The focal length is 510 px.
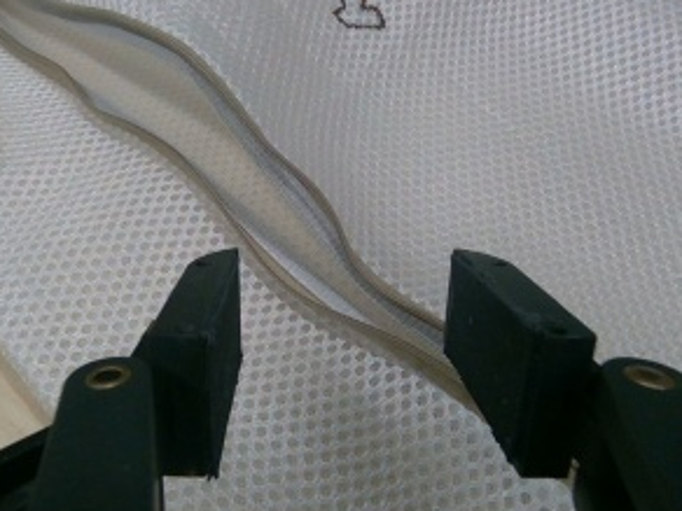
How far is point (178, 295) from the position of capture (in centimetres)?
8.3

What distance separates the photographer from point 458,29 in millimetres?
204

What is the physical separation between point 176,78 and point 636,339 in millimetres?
168

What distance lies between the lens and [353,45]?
0.645ft

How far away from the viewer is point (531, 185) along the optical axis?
177 millimetres

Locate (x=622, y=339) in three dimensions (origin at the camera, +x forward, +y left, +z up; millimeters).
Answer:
(151, -80, -24)

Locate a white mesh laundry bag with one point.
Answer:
[507, 117]

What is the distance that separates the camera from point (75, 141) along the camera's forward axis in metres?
0.172

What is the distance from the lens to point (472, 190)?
0.573 ft

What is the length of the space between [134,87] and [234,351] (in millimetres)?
136

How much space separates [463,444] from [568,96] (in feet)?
0.444

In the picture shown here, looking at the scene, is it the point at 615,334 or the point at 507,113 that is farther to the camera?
the point at 507,113

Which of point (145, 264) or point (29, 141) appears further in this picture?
point (29, 141)

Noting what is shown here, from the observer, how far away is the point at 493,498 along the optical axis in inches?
4.99

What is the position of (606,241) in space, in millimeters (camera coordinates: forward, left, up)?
(168, -84, 4)

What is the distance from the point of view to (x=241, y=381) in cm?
13.8

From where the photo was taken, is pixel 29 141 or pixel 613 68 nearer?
pixel 29 141

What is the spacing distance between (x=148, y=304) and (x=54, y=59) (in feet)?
0.387
